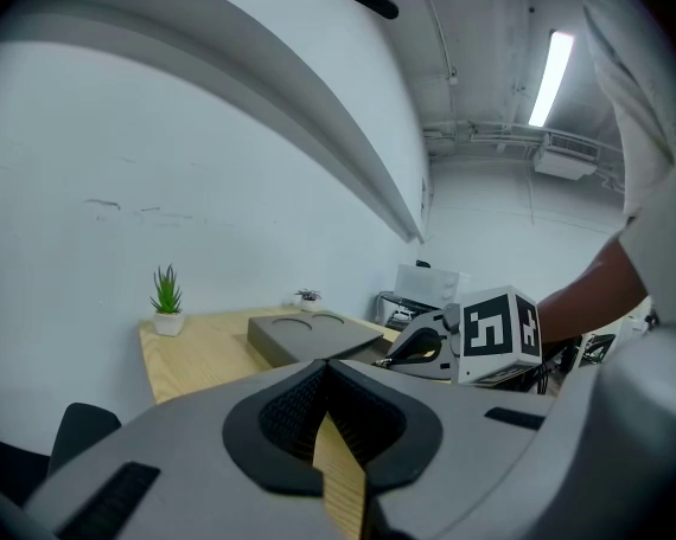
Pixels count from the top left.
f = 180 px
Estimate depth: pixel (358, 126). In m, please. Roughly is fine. about 0.62 m
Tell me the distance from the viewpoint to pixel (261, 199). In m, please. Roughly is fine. about 0.51 m
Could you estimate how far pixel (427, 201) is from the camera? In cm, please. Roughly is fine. about 286 cm
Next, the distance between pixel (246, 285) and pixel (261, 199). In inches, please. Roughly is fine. about 11 in
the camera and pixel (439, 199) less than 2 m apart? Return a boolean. false
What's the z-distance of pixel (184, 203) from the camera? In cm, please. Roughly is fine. about 32 cm
